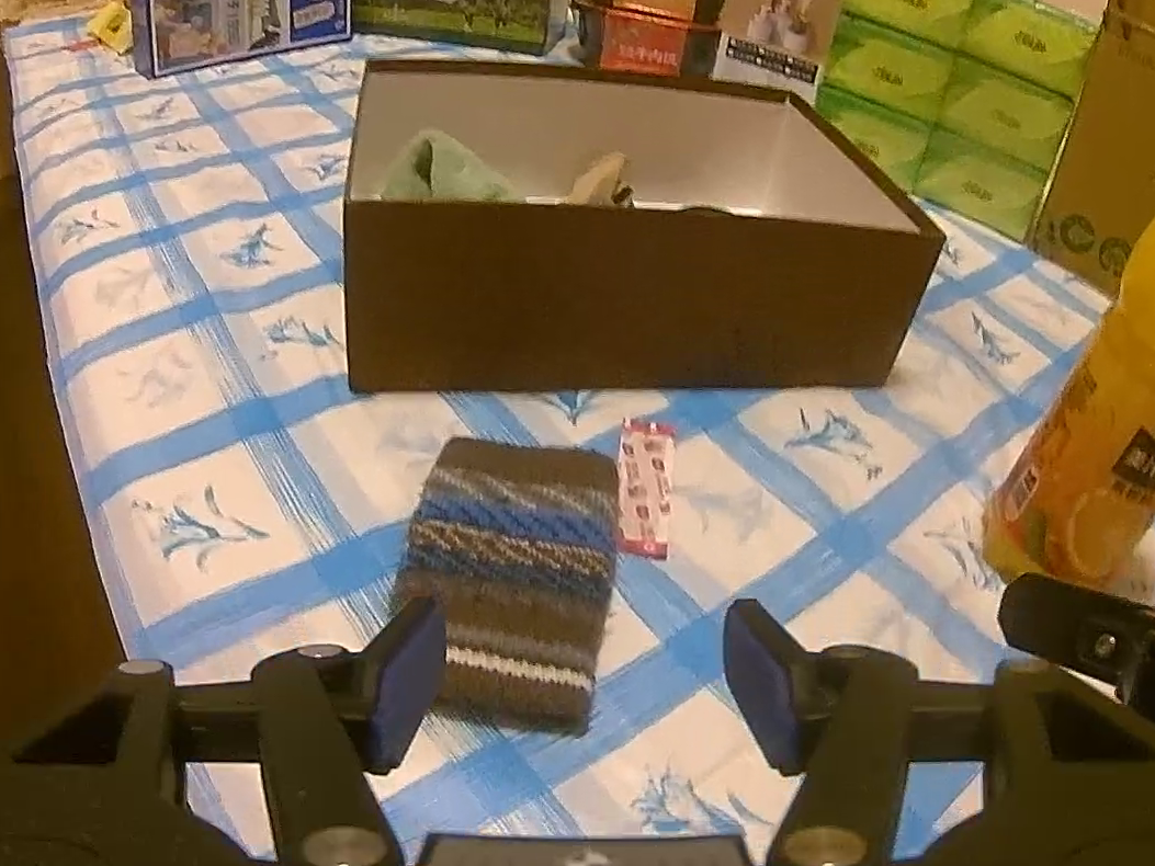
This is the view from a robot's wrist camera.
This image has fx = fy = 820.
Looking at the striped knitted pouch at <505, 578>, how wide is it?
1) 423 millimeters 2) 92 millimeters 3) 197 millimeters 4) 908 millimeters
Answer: 2
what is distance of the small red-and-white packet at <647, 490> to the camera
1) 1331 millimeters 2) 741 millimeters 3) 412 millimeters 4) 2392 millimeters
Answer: 3
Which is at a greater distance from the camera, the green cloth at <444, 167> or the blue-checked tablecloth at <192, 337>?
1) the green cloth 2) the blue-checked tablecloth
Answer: 1
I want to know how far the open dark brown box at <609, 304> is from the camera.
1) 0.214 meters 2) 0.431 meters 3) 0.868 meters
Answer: 2
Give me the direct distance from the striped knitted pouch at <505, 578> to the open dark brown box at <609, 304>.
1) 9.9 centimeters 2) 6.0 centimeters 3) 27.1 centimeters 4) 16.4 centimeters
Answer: 4
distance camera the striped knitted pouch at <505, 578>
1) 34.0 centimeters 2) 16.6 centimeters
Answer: 1
